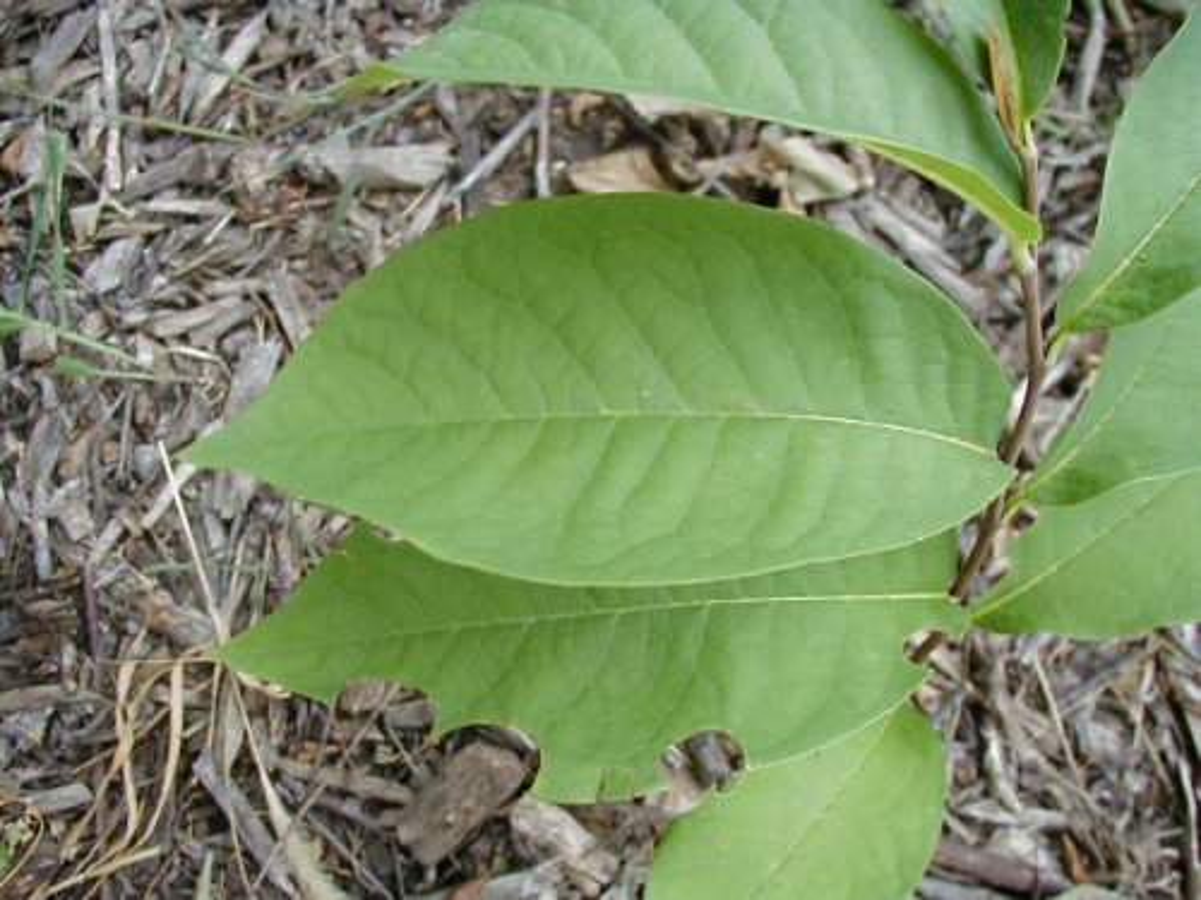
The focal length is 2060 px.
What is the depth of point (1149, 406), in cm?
32.0
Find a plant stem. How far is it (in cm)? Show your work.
Position in the image: (1019, 423)
Opposite edges: (923, 658), (1029, 140)
Size in pixels = sqrt((1029 - 923)**2 + (658 - 140)**2) = 529 px
True size ~ 8.8 cm
Distance from the camera = focal length * true size / size in pixels = 2060 * 8.8 / 529 = 34.3 cm
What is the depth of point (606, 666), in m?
0.34
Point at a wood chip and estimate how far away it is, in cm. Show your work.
Position in the image: (238, 402)
Opposite edges: (224, 517), (260, 344)
Size in pixels = sqrt((260 - 224)**2 + (517 - 344)**2) = 177 px
True size ~ 3.5 cm
Distance from the camera = focal length * true size / size in pixels = 2060 * 3.5 / 177 = 40.7 cm
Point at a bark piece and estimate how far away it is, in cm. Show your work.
Position in the image: (459, 800)
Opposite edges: (409, 848), (515, 754)
Size in pixels = sqrt((515 - 409)**2 + (848 - 754)**2) = 142 px
True size ~ 2.7 cm
Distance from the camera = focal length * true size / size in pixels = 2060 * 2.7 / 142 = 39.2 cm
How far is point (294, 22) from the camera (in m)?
0.44
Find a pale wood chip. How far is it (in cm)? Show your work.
Position in the image: (385, 164)
Opposite edges: (308, 164), (452, 162)
Size in pixels = sqrt((452 - 308)**2 + (164 - 162)**2) = 144 px
True size ~ 3.0 cm
Distance from the camera = focal length * true size / size in pixels = 2060 * 3.0 / 144 = 42.9 cm
